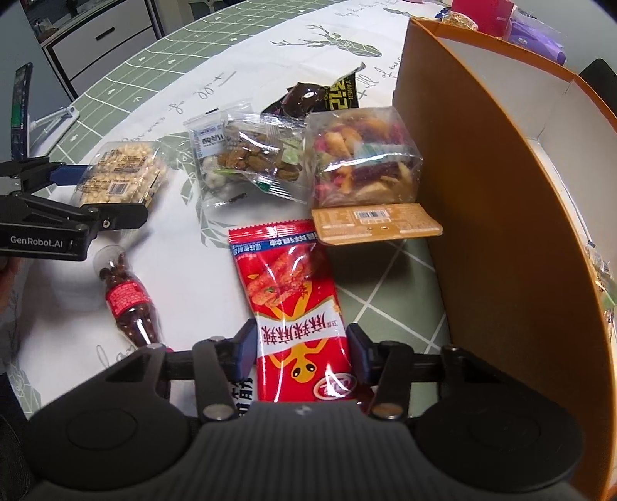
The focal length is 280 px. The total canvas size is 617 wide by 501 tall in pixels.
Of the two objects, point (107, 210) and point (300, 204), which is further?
point (300, 204)

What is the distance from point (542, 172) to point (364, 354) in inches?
3.83

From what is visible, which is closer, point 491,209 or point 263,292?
point 491,209

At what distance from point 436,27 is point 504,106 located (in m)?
0.123

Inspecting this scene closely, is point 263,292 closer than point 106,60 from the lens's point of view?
Yes

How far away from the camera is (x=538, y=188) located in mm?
80

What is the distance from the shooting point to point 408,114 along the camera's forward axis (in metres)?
0.189

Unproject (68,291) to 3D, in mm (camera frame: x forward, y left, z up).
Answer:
(176, 191, -27)

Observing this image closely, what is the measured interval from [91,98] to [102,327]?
40.7 cm

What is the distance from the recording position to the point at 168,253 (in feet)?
0.645

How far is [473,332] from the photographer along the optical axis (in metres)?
0.138

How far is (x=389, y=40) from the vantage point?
0.342 m

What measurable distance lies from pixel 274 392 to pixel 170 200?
0.568 feet

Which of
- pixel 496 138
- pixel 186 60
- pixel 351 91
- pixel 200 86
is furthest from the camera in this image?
pixel 186 60

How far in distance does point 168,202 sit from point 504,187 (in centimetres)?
22.9

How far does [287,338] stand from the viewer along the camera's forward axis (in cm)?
13.4

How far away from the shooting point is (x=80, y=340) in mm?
160

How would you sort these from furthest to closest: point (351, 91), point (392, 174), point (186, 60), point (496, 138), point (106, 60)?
point (106, 60), point (186, 60), point (351, 91), point (392, 174), point (496, 138)

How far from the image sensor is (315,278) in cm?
15.1

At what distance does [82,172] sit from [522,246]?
305mm

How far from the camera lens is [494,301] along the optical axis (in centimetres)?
11.7

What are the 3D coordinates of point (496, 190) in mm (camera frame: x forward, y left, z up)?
(108, -88, 31)

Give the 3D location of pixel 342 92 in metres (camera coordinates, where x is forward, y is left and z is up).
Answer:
(0.205, -0.031, 0.135)
